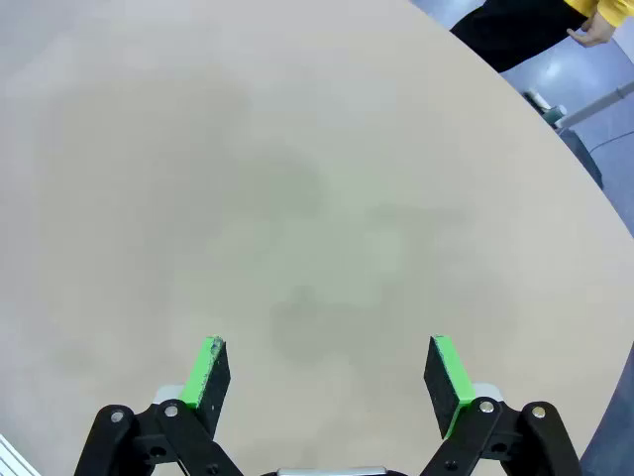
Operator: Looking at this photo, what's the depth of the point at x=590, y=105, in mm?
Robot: 1326
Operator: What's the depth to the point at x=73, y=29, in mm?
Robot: 249
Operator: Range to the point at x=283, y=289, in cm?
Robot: 25.6
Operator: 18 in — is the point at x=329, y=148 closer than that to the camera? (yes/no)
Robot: yes
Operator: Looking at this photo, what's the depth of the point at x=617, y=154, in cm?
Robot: 147.2
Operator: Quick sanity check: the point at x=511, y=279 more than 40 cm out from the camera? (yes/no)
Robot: no
